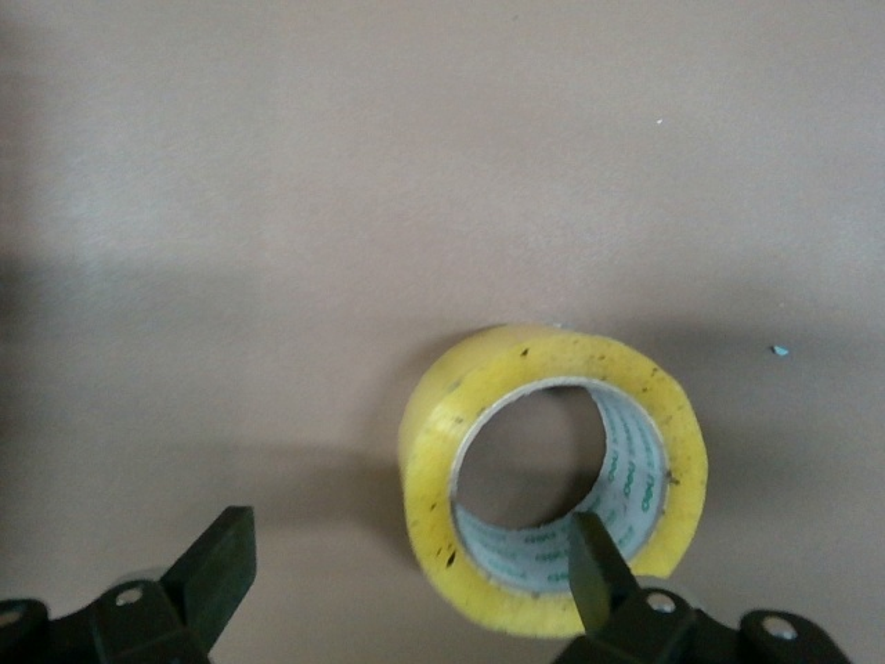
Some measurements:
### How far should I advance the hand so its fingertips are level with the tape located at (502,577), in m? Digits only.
0.012

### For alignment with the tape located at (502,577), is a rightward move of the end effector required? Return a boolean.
True

